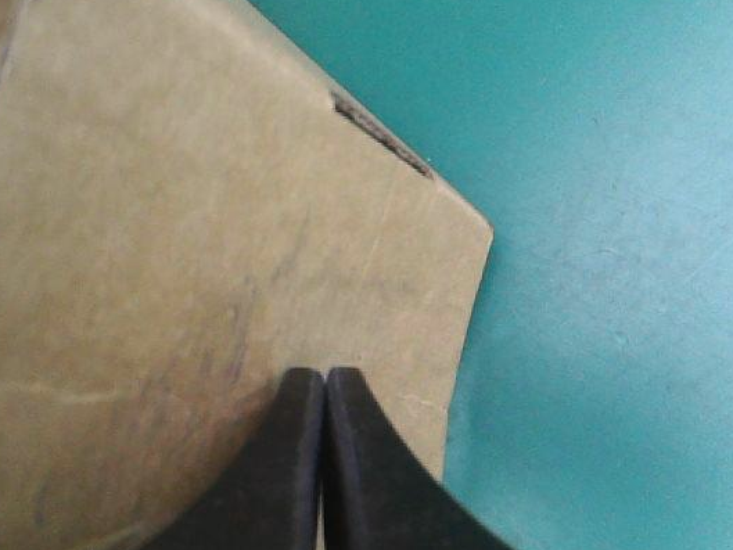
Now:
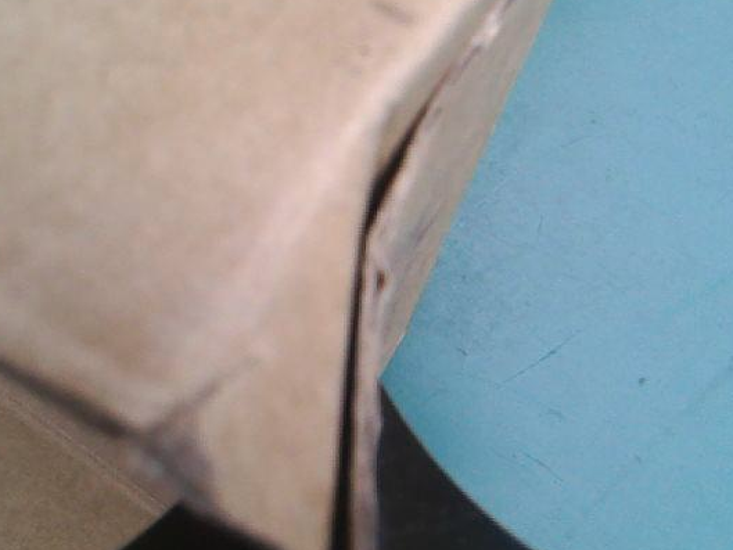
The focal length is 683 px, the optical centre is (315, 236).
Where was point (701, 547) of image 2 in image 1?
out of view
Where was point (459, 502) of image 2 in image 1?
on the gripper
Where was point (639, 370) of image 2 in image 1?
out of view
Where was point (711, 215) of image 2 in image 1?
out of view
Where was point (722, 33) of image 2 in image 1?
out of view
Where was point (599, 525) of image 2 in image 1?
out of view
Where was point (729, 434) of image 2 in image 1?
out of view
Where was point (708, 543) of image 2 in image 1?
out of view
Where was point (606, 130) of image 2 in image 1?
out of view
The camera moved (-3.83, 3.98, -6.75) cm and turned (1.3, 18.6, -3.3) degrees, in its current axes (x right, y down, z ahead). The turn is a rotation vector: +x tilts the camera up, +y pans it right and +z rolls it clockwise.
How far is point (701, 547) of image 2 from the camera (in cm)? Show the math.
Match in image 1: out of view, so can't triangulate
Depth ≈ 27.6 cm
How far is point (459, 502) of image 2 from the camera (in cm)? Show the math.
Match in image 1: it moves with the camera, so can't triangulate
Depth ≈ 8.0 cm
